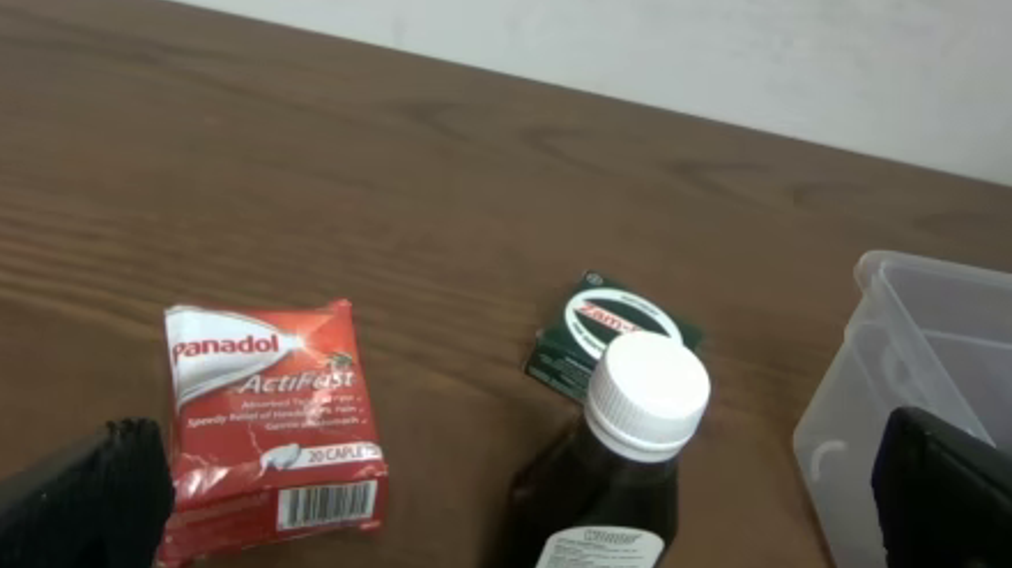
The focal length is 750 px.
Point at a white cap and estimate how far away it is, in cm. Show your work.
Location: (649, 380)
Endpoints: (619, 451), (675, 340)
Apparent span = sqrt((675 - 619)^2 + (451 - 340)^2) = 124 px
True span ≈ 3.3 cm
Distance from the camera = focal length * true span / apparent span = 750 * 3.3 / 124 = 20.0 cm
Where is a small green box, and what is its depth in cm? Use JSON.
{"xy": [603, 311], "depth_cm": 34.8}
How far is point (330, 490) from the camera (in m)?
0.241
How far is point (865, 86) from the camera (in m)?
0.615
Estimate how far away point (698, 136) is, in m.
0.600
